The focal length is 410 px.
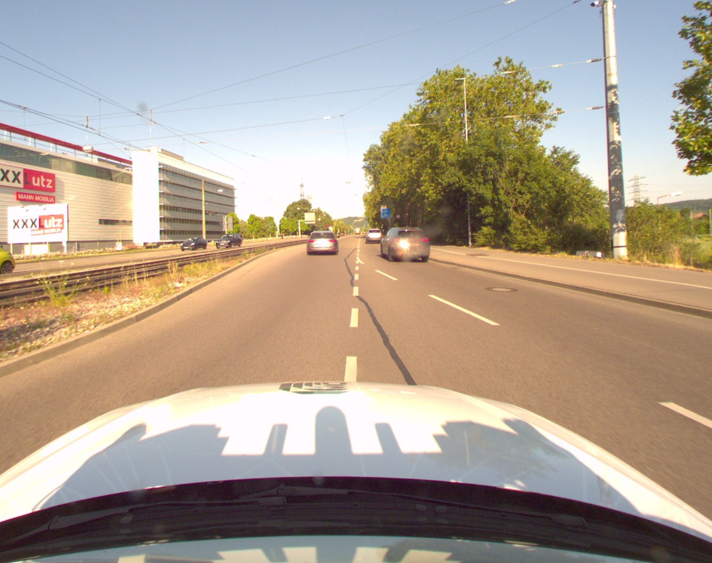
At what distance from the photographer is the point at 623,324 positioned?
23.4ft

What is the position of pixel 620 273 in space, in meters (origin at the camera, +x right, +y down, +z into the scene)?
(7.32, -0.31, 12.67)

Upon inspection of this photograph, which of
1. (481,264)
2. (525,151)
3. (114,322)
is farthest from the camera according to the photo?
(525,151)

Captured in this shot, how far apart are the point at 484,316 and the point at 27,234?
2117 inches

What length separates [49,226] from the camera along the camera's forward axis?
4290 cm

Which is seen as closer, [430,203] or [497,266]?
[497,266]

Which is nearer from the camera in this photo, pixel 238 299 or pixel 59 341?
pixel 59 341

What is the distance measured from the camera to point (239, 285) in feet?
36.0

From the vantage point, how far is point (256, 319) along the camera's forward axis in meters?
7.10

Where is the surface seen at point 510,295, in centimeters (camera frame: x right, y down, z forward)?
(342, 26, 995)

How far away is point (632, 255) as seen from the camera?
1634cm

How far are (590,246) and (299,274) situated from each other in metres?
13.1

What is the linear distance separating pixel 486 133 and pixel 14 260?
1033 inches

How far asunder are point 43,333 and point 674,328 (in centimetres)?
930

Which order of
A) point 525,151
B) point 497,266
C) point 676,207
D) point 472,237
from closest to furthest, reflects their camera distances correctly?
point 497,266 → point 676,207 → point 525,151 → point 472,237

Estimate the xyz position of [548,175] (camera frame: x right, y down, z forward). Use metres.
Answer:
(11.53, -6.47, 26.10)

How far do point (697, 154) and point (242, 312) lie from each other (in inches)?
546

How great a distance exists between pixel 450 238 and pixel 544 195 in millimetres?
8930

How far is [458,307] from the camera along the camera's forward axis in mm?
8353

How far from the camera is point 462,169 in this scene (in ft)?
94.0

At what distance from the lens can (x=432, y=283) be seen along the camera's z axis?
11.9 metres

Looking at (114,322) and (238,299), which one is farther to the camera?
(238,299)

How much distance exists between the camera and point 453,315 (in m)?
7.54
